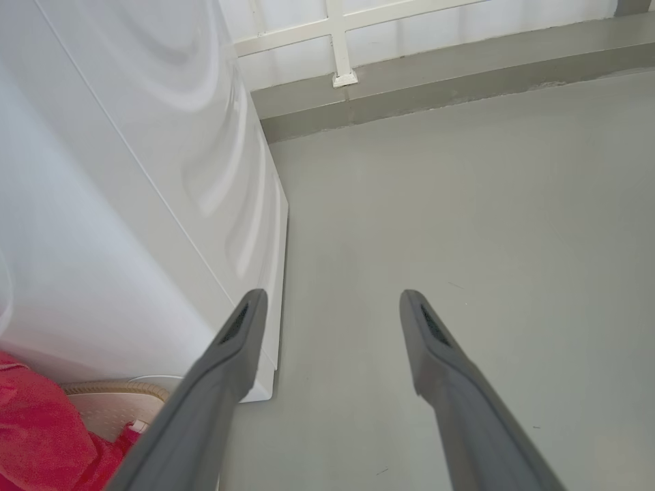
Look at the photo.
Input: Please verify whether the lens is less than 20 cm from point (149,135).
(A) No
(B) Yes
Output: (A) No
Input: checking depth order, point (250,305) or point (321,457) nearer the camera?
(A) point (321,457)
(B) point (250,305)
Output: (B) point (250,305)
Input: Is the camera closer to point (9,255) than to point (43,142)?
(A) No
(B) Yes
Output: (A) No
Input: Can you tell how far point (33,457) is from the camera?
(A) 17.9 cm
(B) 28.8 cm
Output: (B) 28.8 cm
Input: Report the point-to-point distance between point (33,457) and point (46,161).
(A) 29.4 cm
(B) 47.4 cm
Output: (A) 29.4 cm
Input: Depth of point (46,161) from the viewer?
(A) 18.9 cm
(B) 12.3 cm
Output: (A) 18.9 cm
